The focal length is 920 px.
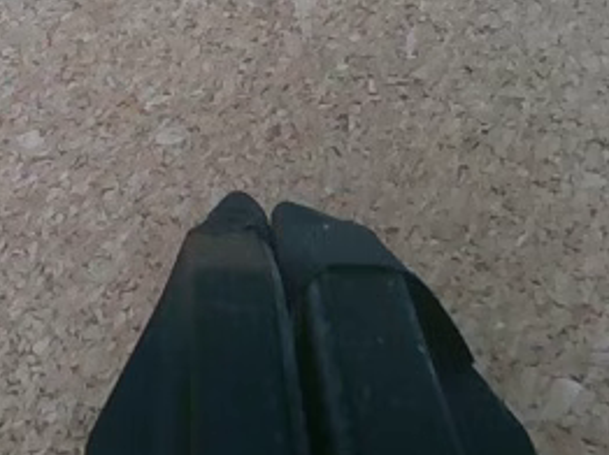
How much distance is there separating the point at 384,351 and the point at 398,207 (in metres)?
0.045

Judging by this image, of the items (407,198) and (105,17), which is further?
(105,17)

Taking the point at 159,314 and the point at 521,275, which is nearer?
the point at 159,314

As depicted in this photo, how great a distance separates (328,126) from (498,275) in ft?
0.098

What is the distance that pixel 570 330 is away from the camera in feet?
0.341

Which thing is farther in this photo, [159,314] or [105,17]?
[105,17]

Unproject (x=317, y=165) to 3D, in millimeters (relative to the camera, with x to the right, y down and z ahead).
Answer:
(1, -8, 118)

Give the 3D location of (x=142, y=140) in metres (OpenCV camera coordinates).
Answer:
(-0.022, -0.012, 0.121)

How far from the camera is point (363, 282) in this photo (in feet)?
0.260

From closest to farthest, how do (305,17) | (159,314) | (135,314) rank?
(159,314), (135,314), (305,17)

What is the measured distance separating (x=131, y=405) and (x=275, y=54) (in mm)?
71

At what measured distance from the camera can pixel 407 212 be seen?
4.48 inches

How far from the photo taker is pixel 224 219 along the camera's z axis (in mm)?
103

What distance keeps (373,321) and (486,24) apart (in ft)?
0.239

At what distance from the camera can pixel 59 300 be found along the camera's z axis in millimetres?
106

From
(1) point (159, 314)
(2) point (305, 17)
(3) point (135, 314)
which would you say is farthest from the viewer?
(2) point (305, 17)

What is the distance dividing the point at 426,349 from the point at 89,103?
7.0 cm

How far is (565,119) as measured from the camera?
0.122m

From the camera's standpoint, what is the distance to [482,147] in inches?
4.71

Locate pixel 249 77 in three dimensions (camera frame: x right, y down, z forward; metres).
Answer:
(-0.008, -0.021, 0.128)

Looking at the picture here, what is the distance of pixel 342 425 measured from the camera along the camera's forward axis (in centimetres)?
6.3

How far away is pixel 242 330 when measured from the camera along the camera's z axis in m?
0.072
